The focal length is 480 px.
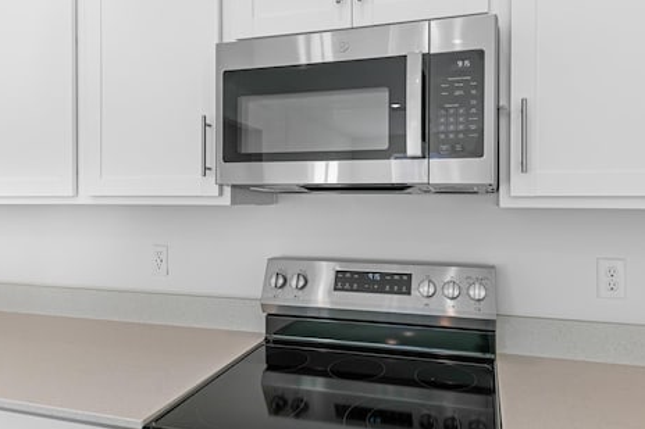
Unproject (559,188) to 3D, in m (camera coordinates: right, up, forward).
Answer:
(0.55, 0.06, 1.06)

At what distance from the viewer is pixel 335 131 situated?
3.96 feet

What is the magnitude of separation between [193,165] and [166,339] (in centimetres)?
61

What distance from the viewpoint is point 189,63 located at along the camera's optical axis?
1.39 meters

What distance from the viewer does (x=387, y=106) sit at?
45.3 inches

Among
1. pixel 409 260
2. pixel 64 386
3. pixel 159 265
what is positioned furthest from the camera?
pixel 159 265

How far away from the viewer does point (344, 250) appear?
61.8 inches

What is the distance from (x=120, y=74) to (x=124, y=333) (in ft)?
2.82

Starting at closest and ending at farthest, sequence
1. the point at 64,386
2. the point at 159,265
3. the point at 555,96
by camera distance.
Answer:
the point at 555,96 → the point at 64,386 → the point at 159,265

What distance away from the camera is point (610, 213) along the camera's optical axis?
1.29 meters

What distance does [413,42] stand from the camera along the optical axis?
3.67 feet

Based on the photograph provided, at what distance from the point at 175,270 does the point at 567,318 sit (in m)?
1.33

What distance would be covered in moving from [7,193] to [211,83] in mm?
815

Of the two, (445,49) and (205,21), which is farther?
(205,21)

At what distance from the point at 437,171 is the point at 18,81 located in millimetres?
1376

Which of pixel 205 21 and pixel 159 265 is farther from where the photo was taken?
pixel 159 265

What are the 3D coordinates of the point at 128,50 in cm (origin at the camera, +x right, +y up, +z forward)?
(-57, 49, 145)

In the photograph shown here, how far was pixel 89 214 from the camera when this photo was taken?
6.37 ft

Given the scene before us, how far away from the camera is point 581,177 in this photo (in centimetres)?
104

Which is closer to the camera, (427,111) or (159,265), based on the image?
(427,111)

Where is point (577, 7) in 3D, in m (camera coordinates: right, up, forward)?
(0.58, 0.47, 1.03)

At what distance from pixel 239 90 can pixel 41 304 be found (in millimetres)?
1332

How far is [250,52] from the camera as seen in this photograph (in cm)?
127
